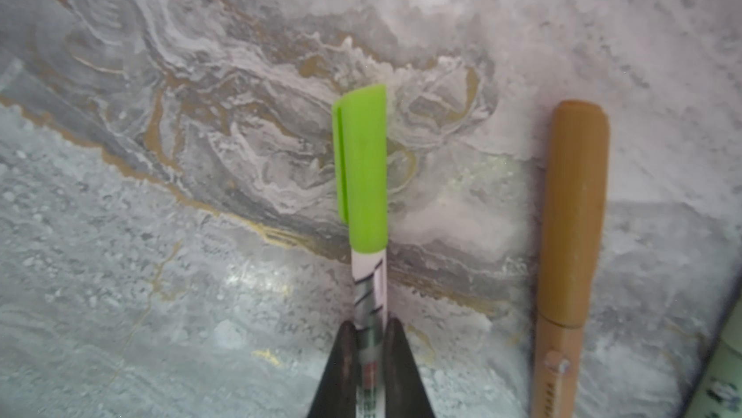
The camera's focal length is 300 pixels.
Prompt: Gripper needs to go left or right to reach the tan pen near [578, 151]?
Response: right

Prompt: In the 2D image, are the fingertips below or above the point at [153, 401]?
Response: Above.

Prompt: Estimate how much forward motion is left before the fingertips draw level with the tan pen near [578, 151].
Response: Roughly 0.8 centimeters.

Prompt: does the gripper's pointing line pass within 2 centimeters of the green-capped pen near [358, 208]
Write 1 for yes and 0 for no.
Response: 0

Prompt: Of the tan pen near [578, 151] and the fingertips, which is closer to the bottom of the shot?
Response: The fingertips.

